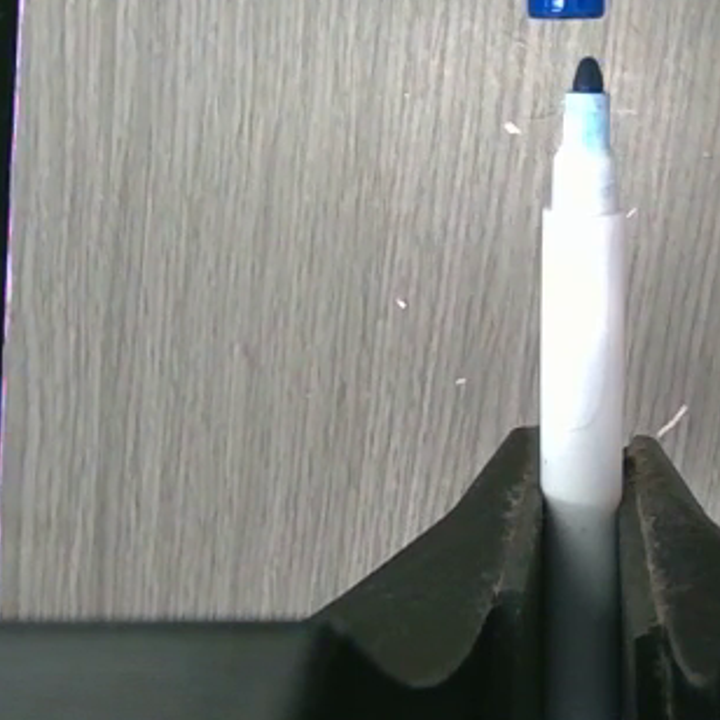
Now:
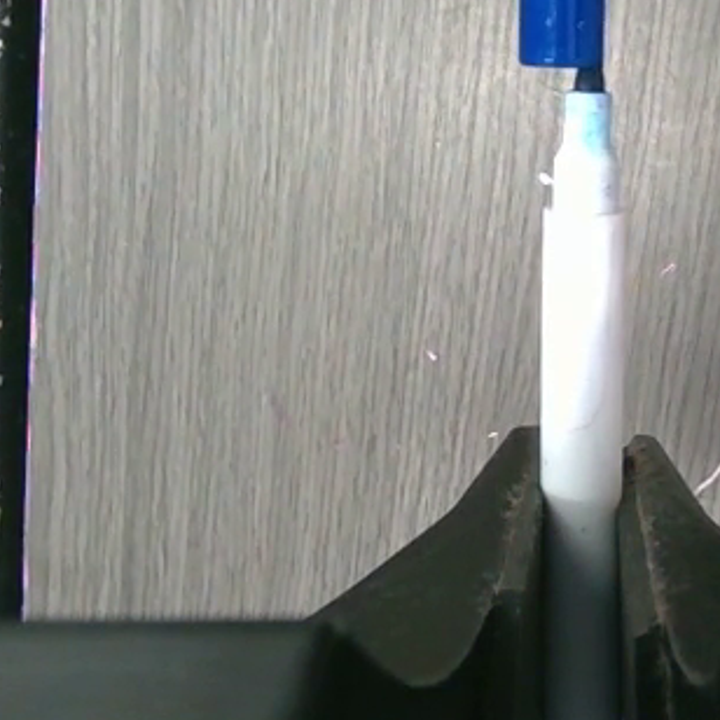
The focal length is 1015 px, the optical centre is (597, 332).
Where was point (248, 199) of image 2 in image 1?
[222, 152]
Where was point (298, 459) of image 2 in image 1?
[269, 409]
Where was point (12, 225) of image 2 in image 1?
out of view
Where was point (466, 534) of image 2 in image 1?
on the gripper
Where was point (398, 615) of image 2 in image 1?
on the gripper
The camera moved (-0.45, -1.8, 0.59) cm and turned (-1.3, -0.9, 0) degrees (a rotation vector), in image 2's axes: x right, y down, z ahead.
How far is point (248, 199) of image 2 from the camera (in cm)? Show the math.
Match in image 1: (222, 152)
Lens distortion: small
Without the rotation = (222, 152) rotated by (1.3, 0.9, 0) degrees = (238, 129)
Parallax in y = 129 − 199 = -70 px
Pixels from centre = 129 − 332 = -203 px
Depth = (focal length × move down − pixels from centre × move ahead) / parallax = (1015 × (-1.8) − (-203) × 0.59) / (-70) = (-1827 − (-119.77)) / (-70) = -1707.23 / (-70) = 24.4 cm
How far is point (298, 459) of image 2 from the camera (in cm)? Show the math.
Match in image 1: (269, 409)
Lens distortion: small
Without the rotation = (269, 409) rotated by (1.3, 0.9, 0) degrees = (287, 386)
Parallax in y = 386 − 459 = -73 px
Pixels from centre = 386 − 332 = 54 px
Depth = (focal length × move down − pixels from centre × move ahead) / parallax = (1015 × (-1.8) − 54 × 0.59) / (-73) = (-1827 − 31.86) / (-73) = -1858.86 / (-73) = 25.5 cm
